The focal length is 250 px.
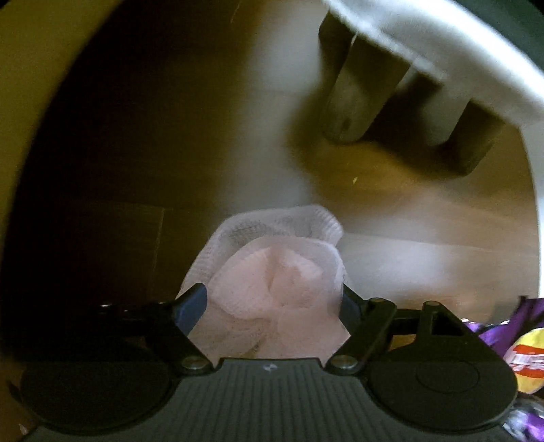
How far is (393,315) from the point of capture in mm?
87

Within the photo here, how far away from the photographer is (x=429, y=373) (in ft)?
0.151

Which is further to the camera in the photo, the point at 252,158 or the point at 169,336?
the point at 252,158

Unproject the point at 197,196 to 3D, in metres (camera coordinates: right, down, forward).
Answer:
(-0.071, -0.030, 0.235)

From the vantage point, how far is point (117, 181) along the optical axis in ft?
0.767

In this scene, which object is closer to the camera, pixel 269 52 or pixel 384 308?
pixel 384 308

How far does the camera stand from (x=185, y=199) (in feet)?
0.769

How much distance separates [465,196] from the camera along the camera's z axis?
24.4 cm

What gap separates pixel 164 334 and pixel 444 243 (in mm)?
280

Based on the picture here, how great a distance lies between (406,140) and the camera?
0.825ft

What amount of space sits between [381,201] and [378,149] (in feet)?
0.194

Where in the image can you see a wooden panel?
(31,85)

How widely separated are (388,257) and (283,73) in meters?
0.235

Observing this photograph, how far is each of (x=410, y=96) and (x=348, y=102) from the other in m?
0.132

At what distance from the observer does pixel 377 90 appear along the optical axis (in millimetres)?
180

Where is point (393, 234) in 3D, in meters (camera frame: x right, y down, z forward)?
(0.122, 0.007, 0.234)

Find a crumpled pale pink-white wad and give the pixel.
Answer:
(275, 282)

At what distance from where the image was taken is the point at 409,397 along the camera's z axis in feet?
0.130

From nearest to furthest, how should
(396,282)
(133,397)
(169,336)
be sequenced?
(133,397) → (169,336) → (396,282)
